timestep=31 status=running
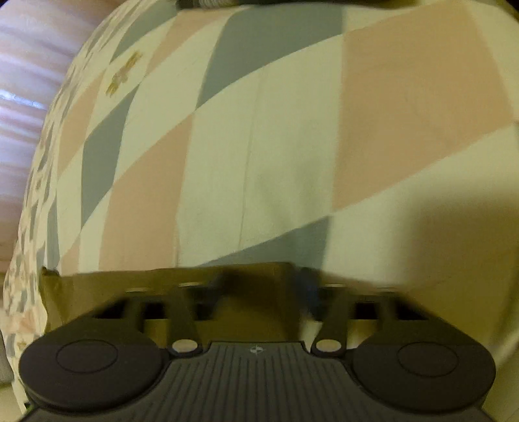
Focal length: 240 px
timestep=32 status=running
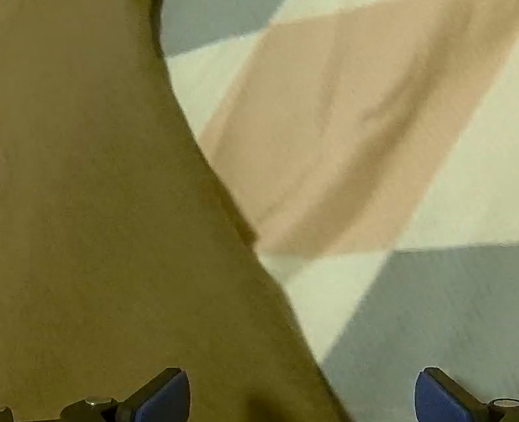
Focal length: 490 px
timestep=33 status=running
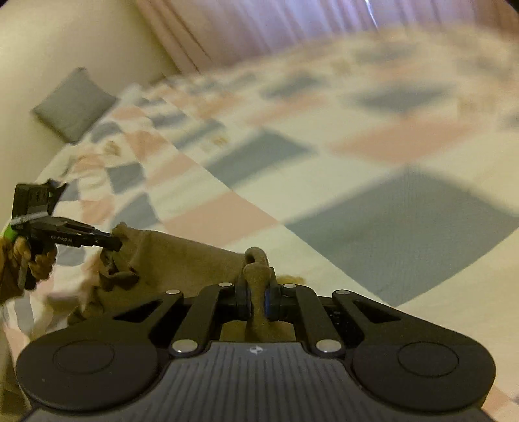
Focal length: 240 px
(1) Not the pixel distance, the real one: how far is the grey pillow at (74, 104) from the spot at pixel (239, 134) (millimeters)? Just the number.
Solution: 1256
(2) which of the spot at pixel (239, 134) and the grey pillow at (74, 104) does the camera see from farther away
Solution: grey pillow at (74, 104)
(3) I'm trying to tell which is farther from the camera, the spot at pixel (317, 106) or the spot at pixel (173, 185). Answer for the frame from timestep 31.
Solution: spot at pixel (173, 185)
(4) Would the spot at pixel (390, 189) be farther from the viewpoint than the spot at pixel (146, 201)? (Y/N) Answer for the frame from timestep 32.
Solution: N
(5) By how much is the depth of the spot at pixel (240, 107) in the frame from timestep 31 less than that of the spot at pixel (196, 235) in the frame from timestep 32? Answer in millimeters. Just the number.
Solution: 35
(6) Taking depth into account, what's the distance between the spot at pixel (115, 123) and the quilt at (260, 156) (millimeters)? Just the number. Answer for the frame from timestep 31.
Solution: 249
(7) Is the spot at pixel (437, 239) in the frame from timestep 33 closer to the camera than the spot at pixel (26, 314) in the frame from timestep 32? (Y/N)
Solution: Y
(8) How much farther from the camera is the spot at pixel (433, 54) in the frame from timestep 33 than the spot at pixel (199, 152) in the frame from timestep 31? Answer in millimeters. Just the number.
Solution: 177
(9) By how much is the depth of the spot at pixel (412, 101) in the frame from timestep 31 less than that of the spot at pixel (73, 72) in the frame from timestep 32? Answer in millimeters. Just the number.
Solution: 174
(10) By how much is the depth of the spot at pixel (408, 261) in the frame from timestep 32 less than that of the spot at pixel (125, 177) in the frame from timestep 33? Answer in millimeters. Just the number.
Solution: 429
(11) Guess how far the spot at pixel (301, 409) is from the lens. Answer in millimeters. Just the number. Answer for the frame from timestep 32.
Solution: 161
